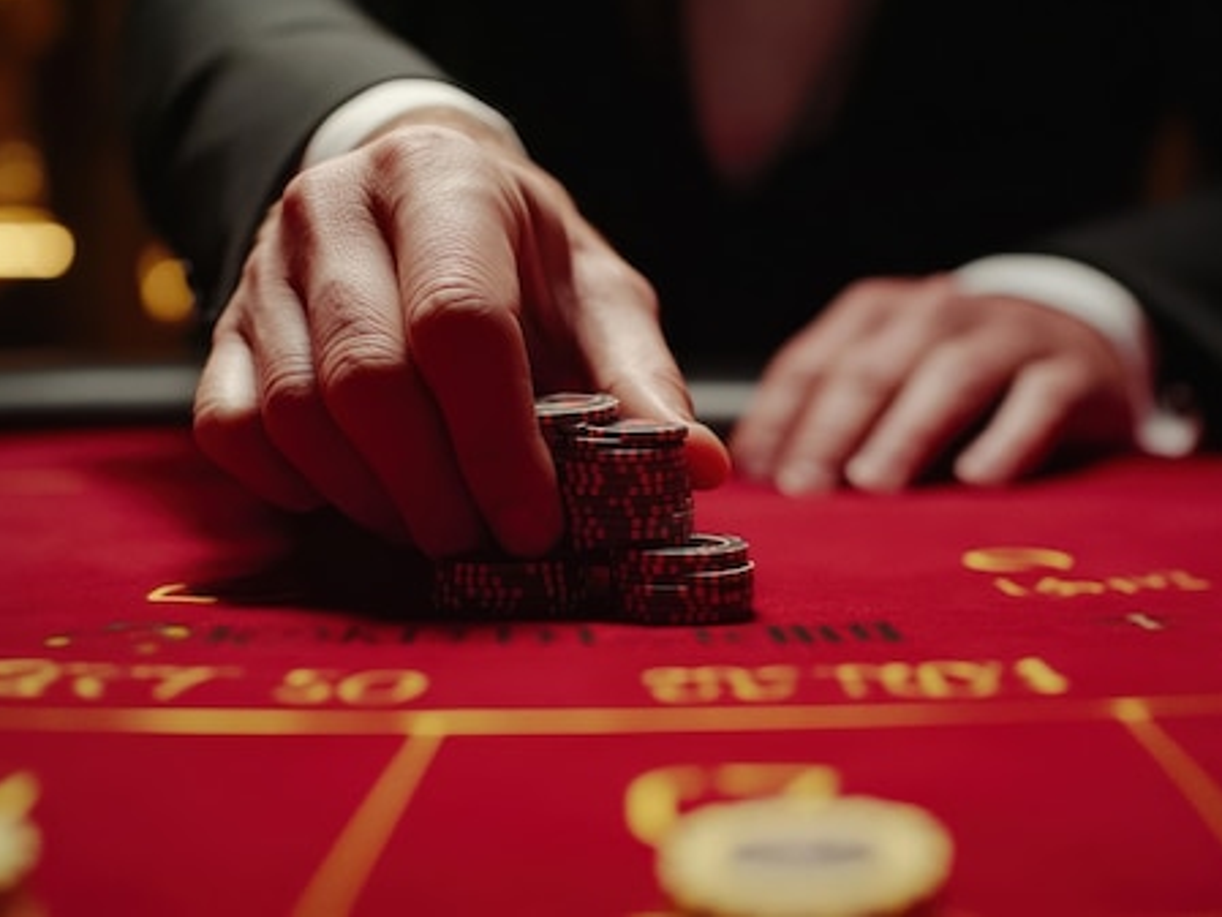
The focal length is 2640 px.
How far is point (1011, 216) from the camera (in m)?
0.948
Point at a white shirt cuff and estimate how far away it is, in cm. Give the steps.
Location: (1106, 322)
Edges: (989, 257), (1198, 439)
Size in pixels = sqrt((1198 - 989)^2 + (439 - 257)^2) = 277 px
Actual size: about 7.5 cm
Distance from the camera = focal length * actual size / size in pixels = 2640 * 7.5 / 277 = 71.5 cm
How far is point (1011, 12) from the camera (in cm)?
90.9
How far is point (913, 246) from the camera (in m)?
0.947
